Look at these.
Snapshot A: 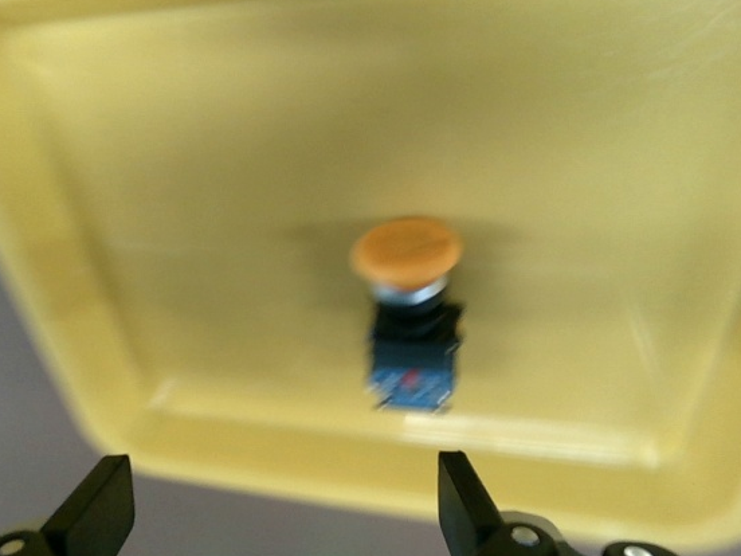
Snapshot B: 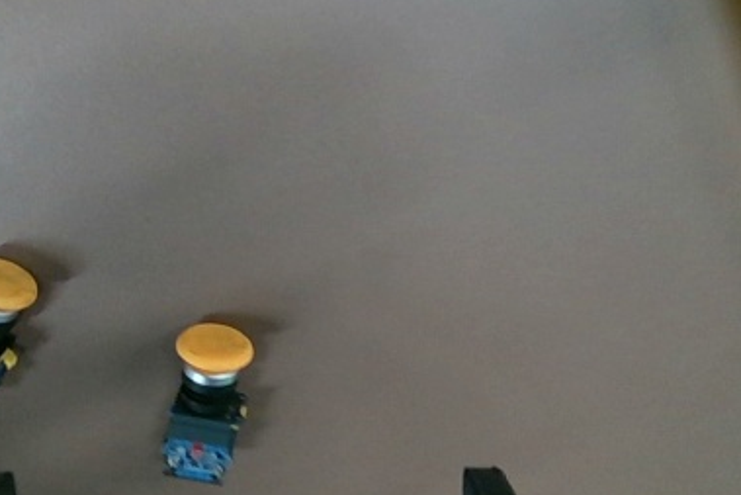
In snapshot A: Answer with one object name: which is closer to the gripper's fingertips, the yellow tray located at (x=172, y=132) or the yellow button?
The yellow button
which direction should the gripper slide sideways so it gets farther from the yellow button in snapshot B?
Right
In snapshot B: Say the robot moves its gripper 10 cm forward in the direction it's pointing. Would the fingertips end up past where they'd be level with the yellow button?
Nope
